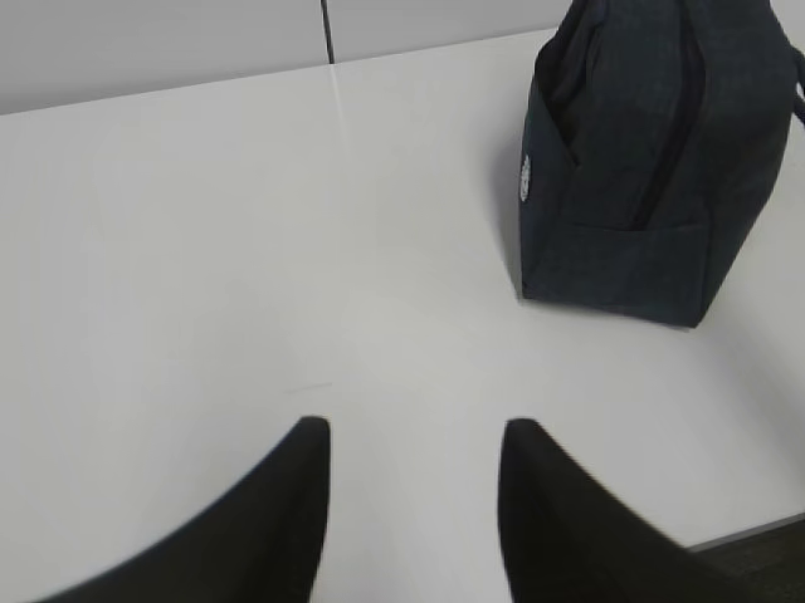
the lunch bag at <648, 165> left/right of gripper: right
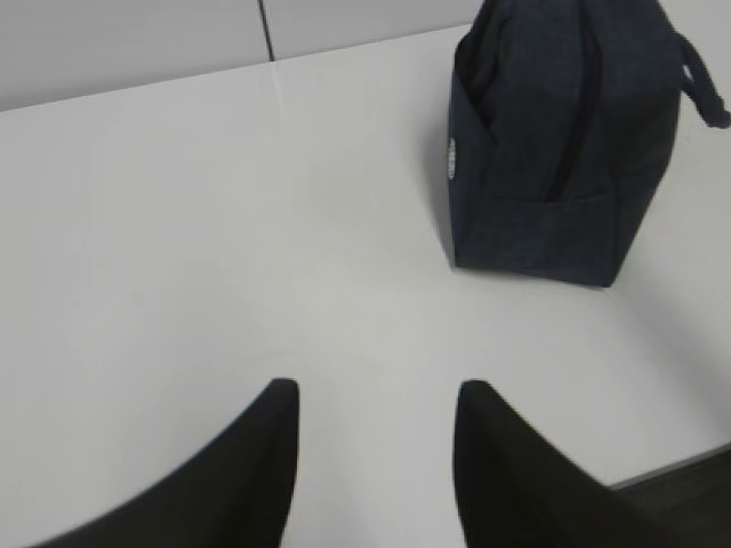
the lunch bag at <568, 147> left/right of gripper: right
